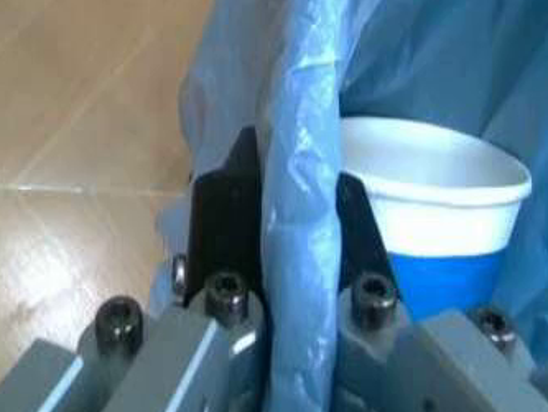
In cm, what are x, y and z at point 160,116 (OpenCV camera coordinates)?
(-17.8, -10.6, 82.0)

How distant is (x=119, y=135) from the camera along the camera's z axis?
0.795 metres

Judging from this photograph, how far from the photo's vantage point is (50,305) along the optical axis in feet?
2.384

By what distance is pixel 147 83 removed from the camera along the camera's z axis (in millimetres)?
823

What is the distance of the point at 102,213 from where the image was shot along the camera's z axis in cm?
76.9

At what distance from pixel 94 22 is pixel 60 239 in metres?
0.266

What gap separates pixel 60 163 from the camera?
0.762 meters

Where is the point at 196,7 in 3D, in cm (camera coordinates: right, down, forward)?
(-12.9, -25.0, 87.0)

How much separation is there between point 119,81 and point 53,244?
21.3 cm

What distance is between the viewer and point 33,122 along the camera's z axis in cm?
76.1

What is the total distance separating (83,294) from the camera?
2.433ft

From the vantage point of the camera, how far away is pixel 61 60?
0.789 meters

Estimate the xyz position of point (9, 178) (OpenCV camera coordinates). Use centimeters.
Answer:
(-38.3, -2.9, 73.8)

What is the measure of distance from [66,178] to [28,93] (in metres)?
0.116

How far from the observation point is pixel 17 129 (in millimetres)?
752
